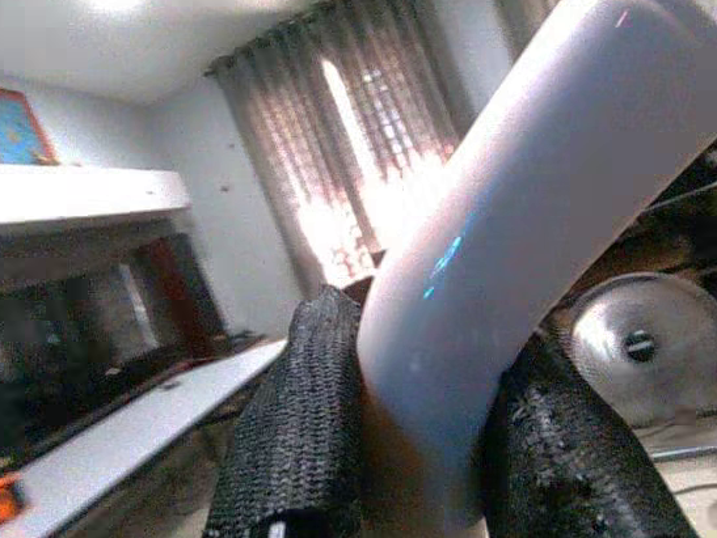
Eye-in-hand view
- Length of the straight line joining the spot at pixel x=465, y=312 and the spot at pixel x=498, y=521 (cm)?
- About 2.5 centimeters apart.
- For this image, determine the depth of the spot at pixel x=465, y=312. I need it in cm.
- The depth is 6.5 centimeters.
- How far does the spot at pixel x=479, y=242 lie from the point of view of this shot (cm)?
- Looks like 6.4 centimeters.
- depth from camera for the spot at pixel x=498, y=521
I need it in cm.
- Roughly 6.2 centimeters.
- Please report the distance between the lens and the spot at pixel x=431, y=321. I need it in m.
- 0.065 meters.
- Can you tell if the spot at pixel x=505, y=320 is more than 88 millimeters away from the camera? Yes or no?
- no
